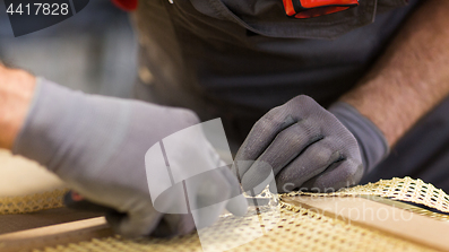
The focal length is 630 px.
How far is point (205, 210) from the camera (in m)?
0.556
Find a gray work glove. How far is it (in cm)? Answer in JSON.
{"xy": [119, 158], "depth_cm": 51.6}
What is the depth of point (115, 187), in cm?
51.9
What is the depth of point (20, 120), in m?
0.494
